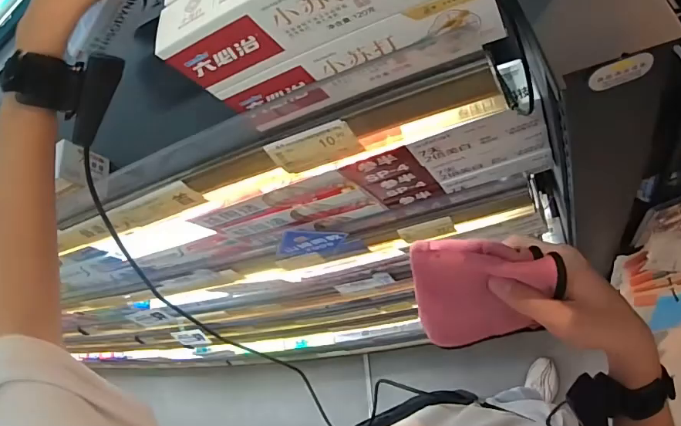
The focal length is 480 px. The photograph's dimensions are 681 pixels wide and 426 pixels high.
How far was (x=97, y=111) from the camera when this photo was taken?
316mm

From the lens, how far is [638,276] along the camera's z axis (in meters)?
0.664

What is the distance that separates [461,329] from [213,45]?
0.949 feet

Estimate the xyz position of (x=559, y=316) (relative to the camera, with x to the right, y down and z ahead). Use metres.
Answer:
(0.162, 0.077, 0.319)

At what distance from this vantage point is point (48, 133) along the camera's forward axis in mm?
277

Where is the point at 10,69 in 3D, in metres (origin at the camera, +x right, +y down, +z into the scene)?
(-0.206, -0.089, 0.235)

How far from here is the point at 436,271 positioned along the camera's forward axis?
0.356 m

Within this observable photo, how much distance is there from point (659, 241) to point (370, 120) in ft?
1.497

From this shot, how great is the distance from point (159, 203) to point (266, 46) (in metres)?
0.211

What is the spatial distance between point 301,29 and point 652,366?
37.1 cm

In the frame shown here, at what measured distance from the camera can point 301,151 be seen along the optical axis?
0.353 m

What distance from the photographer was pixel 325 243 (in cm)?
57.0

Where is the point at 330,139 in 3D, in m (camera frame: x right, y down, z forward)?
(-0.007, -0.053, 0.338)

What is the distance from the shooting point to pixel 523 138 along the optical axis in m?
0.416

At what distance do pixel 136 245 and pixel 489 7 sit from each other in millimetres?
533

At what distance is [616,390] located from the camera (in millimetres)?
340

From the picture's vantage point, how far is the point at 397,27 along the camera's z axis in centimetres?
26.1
